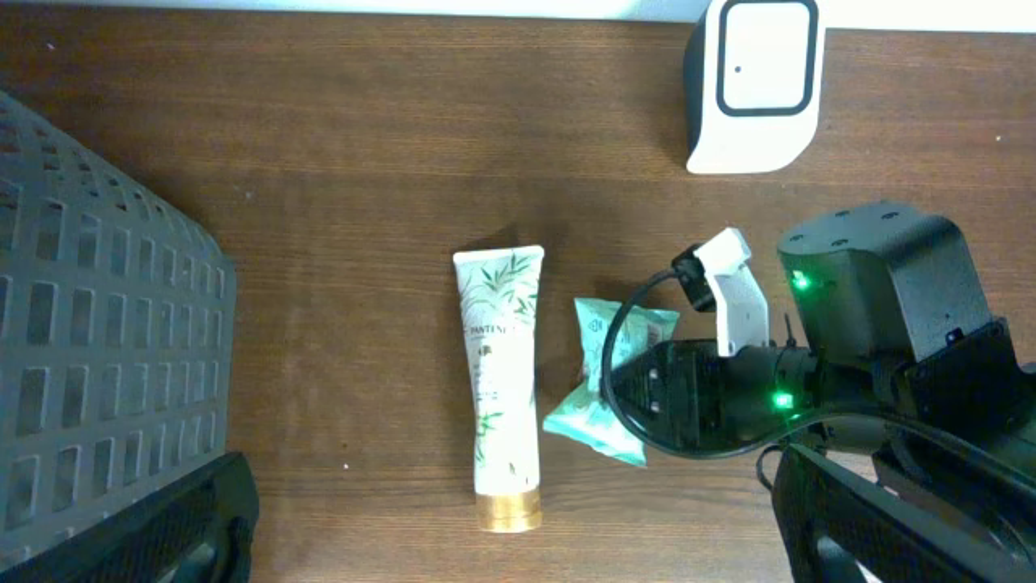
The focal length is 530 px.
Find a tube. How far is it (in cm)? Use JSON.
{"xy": [497, 274], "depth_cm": 41.2}
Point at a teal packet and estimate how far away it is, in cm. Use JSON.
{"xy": [585, 420], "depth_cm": 38.3}
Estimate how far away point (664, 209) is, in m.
0.452
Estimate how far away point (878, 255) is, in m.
0.205
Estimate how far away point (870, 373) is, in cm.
23.3
